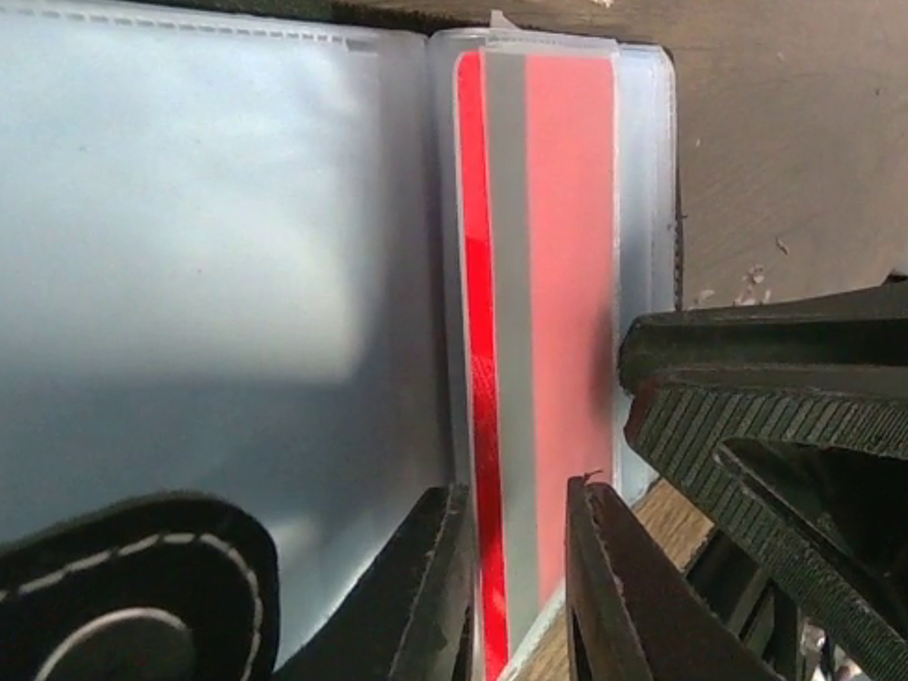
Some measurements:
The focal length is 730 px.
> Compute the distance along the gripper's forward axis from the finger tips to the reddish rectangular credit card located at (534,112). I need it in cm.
Around 3.0 cm to go.
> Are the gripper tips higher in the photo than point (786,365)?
No.
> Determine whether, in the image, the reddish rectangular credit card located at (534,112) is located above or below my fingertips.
The reddish rectangular credit card located at (534,112) appears above the fingertips in the image.
